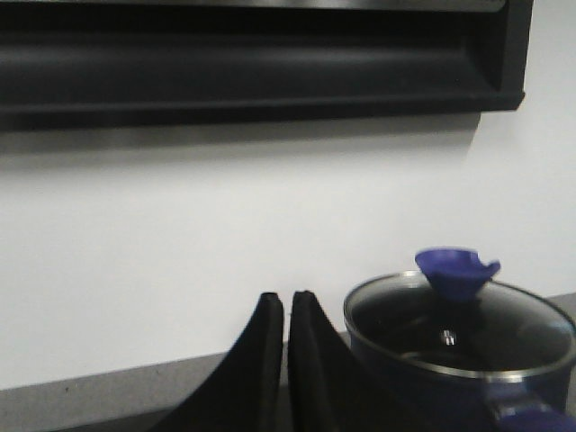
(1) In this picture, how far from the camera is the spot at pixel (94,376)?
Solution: Looking through the camera, the spot at pixel (94,376) is about 21.3 in away.
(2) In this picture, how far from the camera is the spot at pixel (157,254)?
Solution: Looking through the camera, the spot at pixel (157,254) is about 20.8 in away.
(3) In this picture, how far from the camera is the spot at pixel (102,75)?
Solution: Looking through the camera, the spot at pixel (102,75) is about 17.1 in away.
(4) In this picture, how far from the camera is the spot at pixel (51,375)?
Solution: Looking through the camera, the spot at pixel (51,375) is about 20.8 in away.
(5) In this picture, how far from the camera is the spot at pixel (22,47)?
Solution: Looking through the camera, the spot at pixel (22,47) is about 16.5 in away.
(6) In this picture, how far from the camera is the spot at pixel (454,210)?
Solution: Looking through the camera, the spot at pixel (454,210) is about 24.8 in away.
